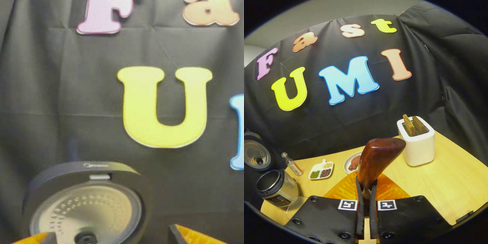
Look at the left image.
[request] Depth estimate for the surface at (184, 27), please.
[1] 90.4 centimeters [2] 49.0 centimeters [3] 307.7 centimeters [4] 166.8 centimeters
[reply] [1] 90.4 centimeters
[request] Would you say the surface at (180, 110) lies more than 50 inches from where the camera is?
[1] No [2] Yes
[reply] [1] No
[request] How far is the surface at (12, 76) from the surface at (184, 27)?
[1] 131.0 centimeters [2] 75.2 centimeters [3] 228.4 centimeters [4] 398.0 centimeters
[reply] [2] 75.2 centimeters
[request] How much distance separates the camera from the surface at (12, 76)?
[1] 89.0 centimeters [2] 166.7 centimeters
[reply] [1] 89.0 centimeters
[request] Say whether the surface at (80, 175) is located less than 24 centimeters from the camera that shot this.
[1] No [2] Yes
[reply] [1] No
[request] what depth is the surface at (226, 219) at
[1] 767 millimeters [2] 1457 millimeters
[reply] [1] 767 millimeters
